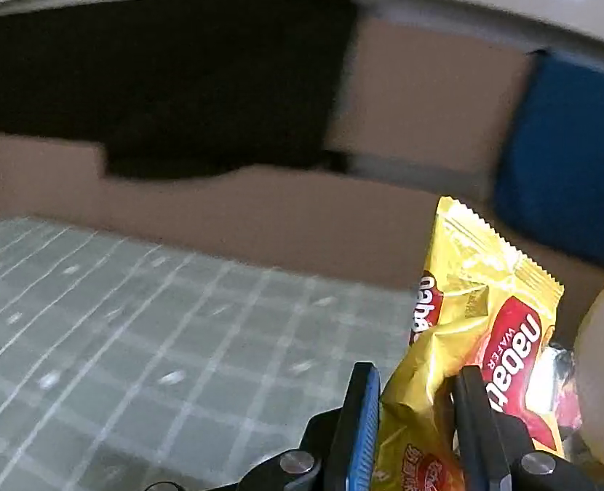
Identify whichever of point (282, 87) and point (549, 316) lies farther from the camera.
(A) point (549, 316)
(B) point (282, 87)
(B)
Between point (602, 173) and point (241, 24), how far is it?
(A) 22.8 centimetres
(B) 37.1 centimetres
(B)
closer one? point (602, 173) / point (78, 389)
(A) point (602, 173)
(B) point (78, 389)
(B)
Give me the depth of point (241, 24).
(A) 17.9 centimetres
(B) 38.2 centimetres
(B)
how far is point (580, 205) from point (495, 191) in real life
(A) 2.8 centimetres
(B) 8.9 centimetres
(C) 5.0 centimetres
(B)
